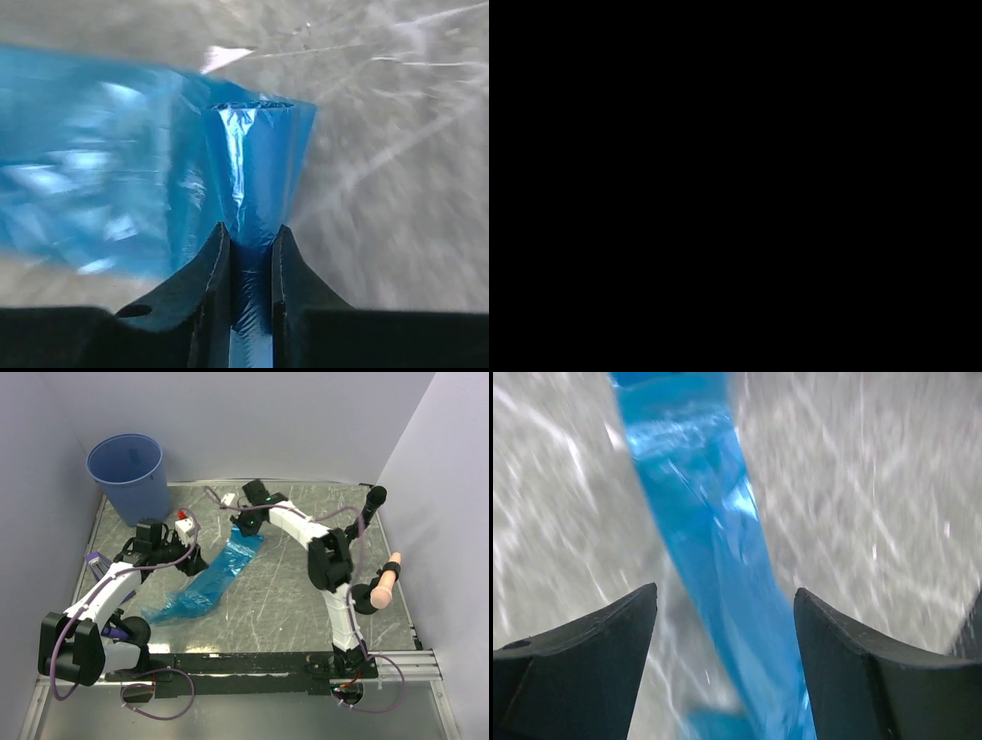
Q1. What's the camera depth reading for pixel 97,49?
A1. 19.2 centimetres.

Q2. What's the camera depth reading for the bag at 240,187?
A2. 12.0 centimetres.

Q3. What's the camera depth reading for pixel 294,273?
A3. 9.7 centimetres.

Q4. What's the camera depth reading for pixel 318,3?
A4. 18.8 centimetres.

